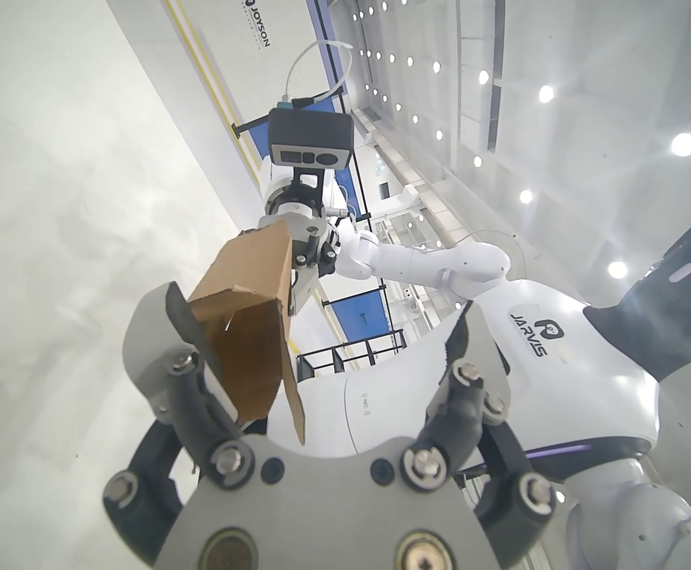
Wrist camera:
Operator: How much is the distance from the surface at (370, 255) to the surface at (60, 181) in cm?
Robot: distance from the surface at (370, 255) to the surface at (60, 181) is roughly 48 cm
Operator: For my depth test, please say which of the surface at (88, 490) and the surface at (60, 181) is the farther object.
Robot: Between the surface at (60, 181) and the surface at (88, 490), the one that lies farther from the camera is the surface at (60, 181).
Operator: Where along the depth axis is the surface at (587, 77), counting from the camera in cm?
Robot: The distance between the lens and the surface at (587, 77) is 254 cm.
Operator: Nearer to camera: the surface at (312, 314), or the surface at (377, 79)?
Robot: Of the surface at (312, 314) and the surface at (377, 79), the lower depth value goes to the surface at (312, 314).
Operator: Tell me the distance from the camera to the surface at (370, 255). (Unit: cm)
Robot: The camera is separated from the surface at (370, 255) by 55 cm.
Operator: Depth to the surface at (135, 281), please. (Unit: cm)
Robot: Judging by eye, the surface at (135, 281) is 33 cm from the camera.
